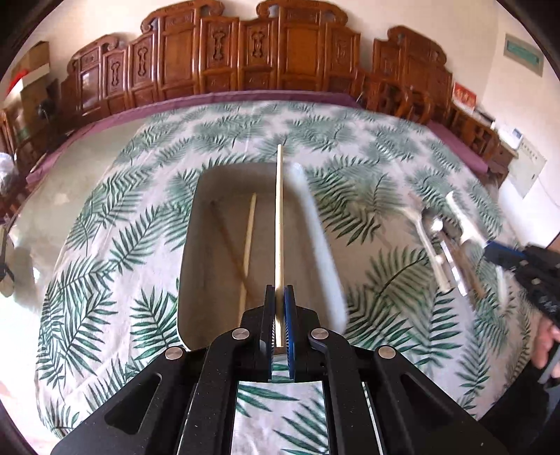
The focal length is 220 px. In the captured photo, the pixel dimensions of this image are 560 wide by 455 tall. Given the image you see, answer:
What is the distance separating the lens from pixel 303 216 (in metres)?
0.26

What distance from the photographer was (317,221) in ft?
0.66

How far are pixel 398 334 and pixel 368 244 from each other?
11.6 cm

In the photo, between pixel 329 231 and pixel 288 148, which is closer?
pixel 329 231

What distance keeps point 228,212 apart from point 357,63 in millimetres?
1305

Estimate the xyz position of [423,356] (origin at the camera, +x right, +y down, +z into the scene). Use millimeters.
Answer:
(152, 125, 164)

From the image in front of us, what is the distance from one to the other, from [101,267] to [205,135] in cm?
32.9

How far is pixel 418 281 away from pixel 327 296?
12.9 centimetres

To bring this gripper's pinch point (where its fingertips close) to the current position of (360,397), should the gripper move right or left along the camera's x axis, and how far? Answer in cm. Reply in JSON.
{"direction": "right", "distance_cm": 2.3}

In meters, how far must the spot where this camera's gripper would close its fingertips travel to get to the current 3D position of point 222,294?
0.09

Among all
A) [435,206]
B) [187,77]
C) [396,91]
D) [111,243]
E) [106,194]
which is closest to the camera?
[111,243]

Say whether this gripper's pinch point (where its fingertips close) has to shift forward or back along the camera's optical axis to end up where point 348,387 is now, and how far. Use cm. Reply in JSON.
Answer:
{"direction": "back", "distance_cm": 8.0}

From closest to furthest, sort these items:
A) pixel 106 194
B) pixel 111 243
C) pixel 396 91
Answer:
pixel 111 243 < pixel 106 194 < pixel 396 91

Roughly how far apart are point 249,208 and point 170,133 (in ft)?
1.08

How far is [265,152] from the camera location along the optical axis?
0.36 metres

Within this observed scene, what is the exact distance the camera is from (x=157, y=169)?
0.32 m

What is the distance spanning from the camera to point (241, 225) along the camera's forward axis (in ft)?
0.83

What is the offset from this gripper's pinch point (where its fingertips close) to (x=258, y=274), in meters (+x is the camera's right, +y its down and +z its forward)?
(-0.021, 0.002, 0.087)

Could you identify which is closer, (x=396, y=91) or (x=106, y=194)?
(x=106, y=194)

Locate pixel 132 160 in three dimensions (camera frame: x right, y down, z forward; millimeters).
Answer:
(-302, -159, 347)

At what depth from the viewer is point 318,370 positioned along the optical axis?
0.212 feet

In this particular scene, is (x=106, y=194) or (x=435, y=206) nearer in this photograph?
(x=106, y=194)

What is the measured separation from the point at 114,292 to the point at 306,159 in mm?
350

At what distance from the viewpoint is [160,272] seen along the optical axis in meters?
0.21

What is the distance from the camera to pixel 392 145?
0.43m

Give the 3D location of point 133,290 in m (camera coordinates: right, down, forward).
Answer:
(-0.162, 0.057, 0.193)

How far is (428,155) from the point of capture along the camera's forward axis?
0.44 metres
